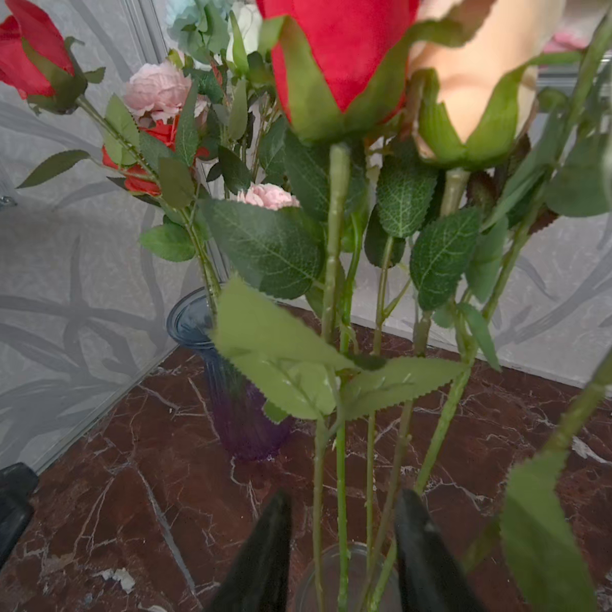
- Coming at the purple vase from the same side as the pink rose seen at <156, 90>: is that the right or left in the camera image?
- Left.
- Would swinging the camera right bring the pink rose seen at <156, 90> closer to the middle of the image?
- No.
- Is the purple vase in the direction the gripper goes when it moves right in the camera image?
- No.
